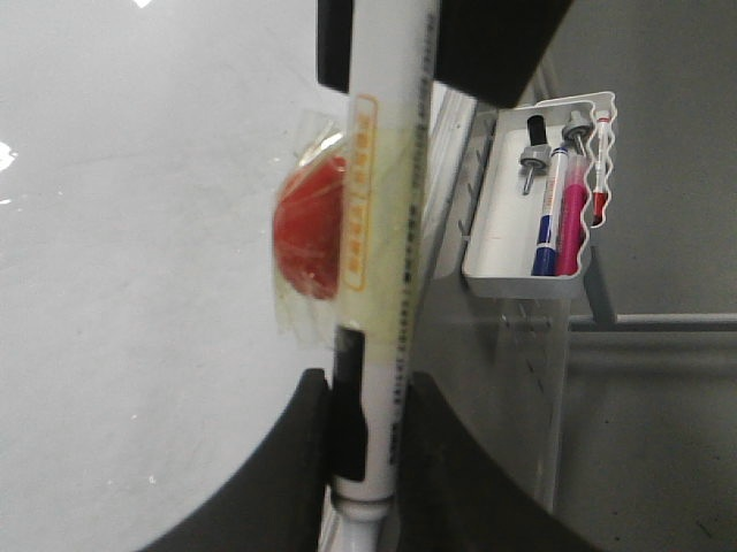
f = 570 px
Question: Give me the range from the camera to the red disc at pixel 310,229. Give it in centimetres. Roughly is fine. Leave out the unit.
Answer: 11

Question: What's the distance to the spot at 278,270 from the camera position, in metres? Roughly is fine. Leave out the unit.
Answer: 0.11

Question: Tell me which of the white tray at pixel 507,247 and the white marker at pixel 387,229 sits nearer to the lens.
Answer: white marker

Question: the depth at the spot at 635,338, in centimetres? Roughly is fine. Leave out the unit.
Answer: 105

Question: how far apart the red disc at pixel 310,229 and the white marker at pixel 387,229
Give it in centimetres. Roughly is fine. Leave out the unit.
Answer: 2

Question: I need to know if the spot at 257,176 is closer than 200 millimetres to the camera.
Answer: nope

